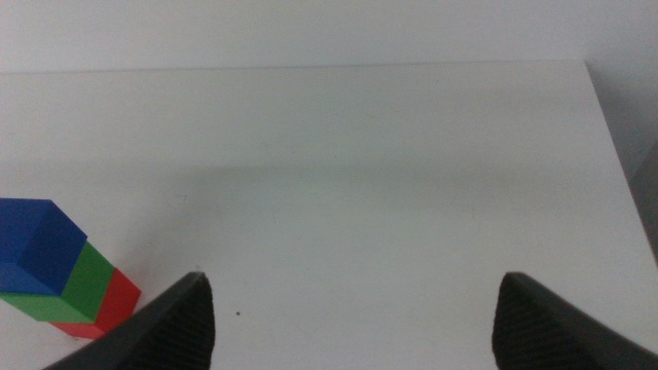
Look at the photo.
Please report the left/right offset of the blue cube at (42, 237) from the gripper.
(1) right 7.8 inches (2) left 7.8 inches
2
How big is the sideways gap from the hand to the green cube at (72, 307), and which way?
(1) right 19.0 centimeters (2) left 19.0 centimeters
2
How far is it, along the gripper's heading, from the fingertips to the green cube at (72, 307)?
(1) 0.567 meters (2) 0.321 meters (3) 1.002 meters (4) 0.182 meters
4
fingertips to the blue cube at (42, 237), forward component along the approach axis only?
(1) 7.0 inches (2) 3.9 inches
1
